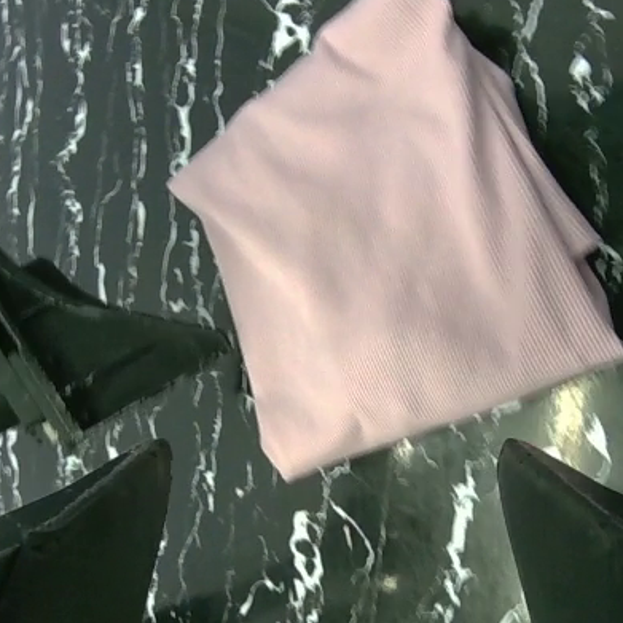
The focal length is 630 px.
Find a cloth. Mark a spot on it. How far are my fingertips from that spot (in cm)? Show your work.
Where the fingertips would meet: at (331, 456), depth ≈ 14.9 cm
Cloth: at (373, 329), depth ≈ 26.7 cm
Ahead = object depth − fingertip depth = 26.7 − 14.9 = 11.8 cm
Right of the fingertips ≈ 1.6 cm
Down from the fingertips ≈ -3.9 cm
Distance = √(ahead² + right² + down²) = √(11.8² + 1.6² + (-3.9)²) = 12.5 cm
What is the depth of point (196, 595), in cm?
42.8
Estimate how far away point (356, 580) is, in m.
0.326
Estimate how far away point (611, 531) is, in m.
0.091
